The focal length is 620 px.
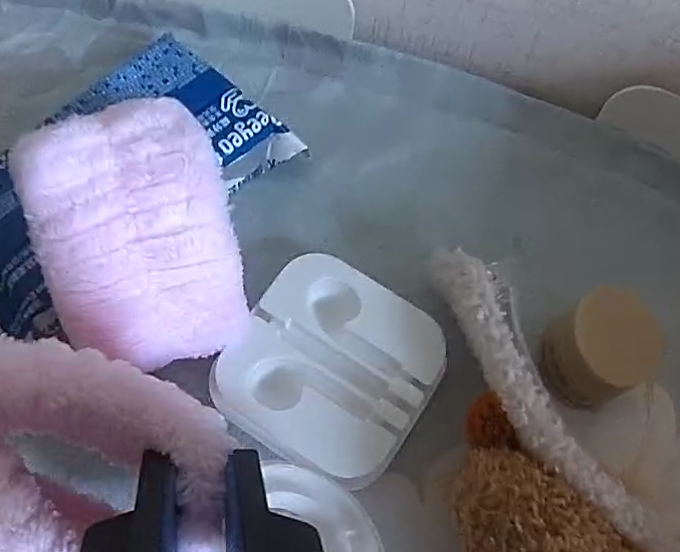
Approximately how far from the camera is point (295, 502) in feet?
0.52

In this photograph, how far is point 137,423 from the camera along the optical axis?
113 mm

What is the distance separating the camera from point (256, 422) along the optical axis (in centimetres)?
17.4

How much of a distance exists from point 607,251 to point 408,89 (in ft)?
0.30

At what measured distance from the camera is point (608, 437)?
0.615 feet

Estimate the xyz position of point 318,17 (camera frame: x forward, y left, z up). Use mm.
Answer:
(188, 4, 83)

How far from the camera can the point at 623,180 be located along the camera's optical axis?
224mm

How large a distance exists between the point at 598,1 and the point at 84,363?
0.17 m

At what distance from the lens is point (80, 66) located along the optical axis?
0.686 ft

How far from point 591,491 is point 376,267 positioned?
9.7 cm

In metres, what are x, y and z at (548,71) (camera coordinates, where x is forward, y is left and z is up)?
(0.196, -0.074, 0.068)

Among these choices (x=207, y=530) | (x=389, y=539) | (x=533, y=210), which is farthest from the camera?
(x=533, y=210)

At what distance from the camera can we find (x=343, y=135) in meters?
0.22

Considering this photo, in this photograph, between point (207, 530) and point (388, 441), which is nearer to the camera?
point (207, 530)

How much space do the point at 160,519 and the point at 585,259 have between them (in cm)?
17.3

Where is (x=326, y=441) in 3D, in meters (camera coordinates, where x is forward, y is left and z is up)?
(0.174, 0.003, -0.047)

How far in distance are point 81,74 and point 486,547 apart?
21.0cm

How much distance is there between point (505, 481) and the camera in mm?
159

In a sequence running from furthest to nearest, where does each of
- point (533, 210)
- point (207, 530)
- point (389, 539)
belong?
point (533, 210) > point (389, 539) > point (207, 530)

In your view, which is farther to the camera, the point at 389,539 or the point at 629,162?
the point at 629,162

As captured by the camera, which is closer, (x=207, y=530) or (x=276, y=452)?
(x=207, y=530)

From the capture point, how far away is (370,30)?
19.1 cm

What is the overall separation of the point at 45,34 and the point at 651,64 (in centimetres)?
21.8
